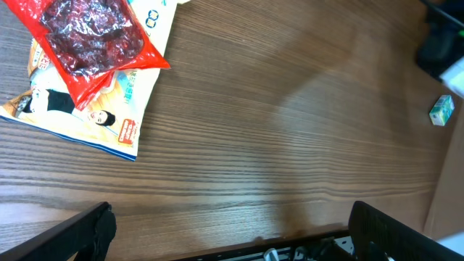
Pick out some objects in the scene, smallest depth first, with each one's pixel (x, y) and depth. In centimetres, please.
- red plastic snack package: [86, 40]; 22.2 cm
- white snack bag: [111, 123]; 25.4 cm
- black object: [443, 47]; 34.3 cm
- small green box: [443, 109]; 64.2 cm

